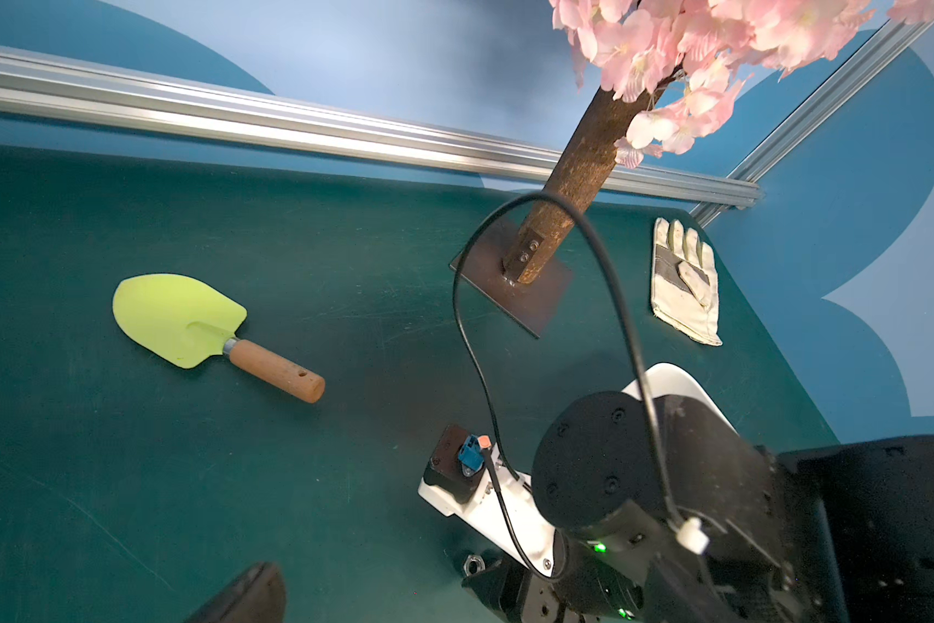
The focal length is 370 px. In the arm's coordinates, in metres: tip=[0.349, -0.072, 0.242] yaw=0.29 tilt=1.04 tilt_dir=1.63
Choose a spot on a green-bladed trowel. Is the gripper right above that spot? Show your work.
Green-bladed trowel: at (184, 318)
Where the gripper would land: (357, 577)
Offset right in the picture ≈ -0.169 m
Offset up in the picture ≈ 0.177 m
Picture right, in the arm's axes = (cos(yaw), sin(yaw)) = (cos(0.29), sin(0.29)) = (0.958, 0.286)
Picture up, in the arm's axes = (-sin(yaw), cos(yaw)) = (-0.286, 0.958)
Move = offset right * picture right + offset up * picture up = -0.169 * (0.958, 0.286) + 0.177 * (-0.286, 0.958) = (-0.213, 0.121) m
New position = tip + move = (0.349, -0.072) + (-0.213, 0.121) = (0.136, 0.049) m
Length of the move = sqrt((-0.213)^2 + 0.121^2) = 0.245 m
Lined up (within 0.02 m)? 0.245 >= 0.02, so no
